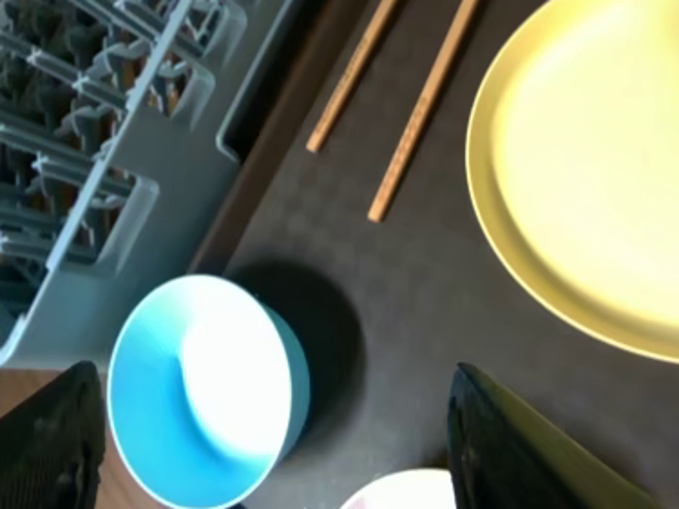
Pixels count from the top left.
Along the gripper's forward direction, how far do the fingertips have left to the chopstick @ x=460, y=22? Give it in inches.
The chopstick @ x=460, y=22: 10.2 in.

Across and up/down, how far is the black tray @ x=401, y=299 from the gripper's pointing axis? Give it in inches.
It's 2.7 in right and 4.2 in down.

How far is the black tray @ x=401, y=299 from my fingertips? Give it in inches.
9.0 in, roughly.

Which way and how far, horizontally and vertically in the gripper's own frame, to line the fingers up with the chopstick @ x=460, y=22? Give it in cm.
It's 10.3 cm right and 2.6 cm up in the gripper's frame.

